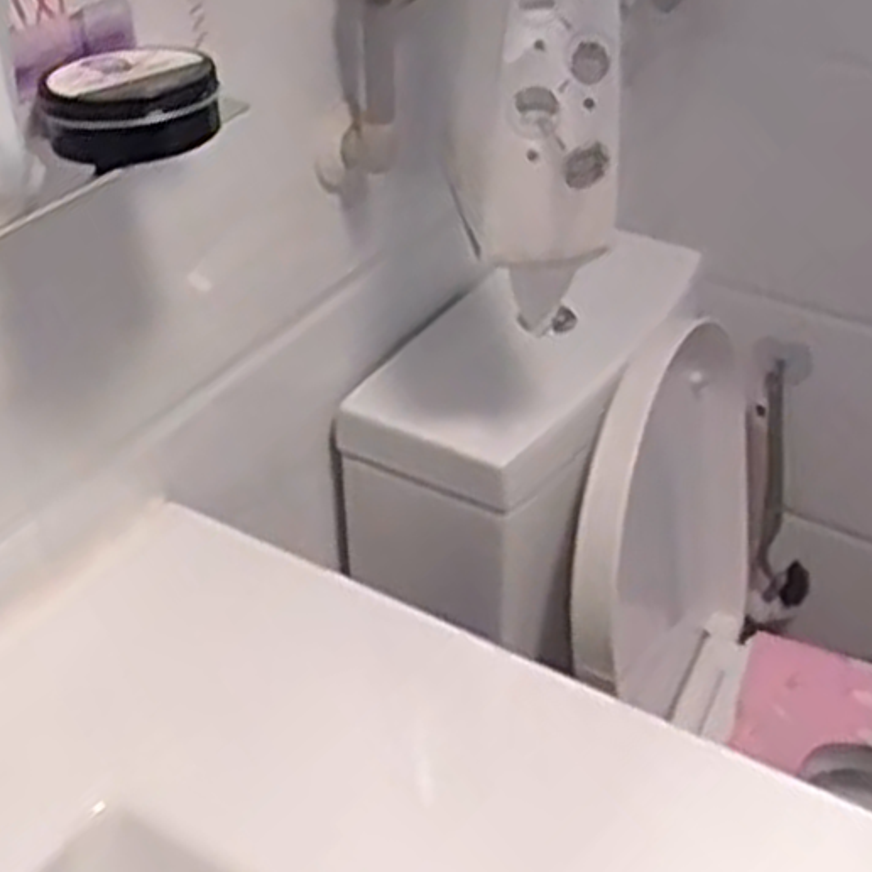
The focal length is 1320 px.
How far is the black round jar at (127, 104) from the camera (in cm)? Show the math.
Edges: (34, 130), (219, 85)
Actual span: about 9.2 cm
Span in the image = sqrt((219 - 34)^2 + (130 - 85)^2) = 190 px
Distance from the camera = focal length * actual span / span in the image = 1320 * 9.2 / 190 = 63.9 cm
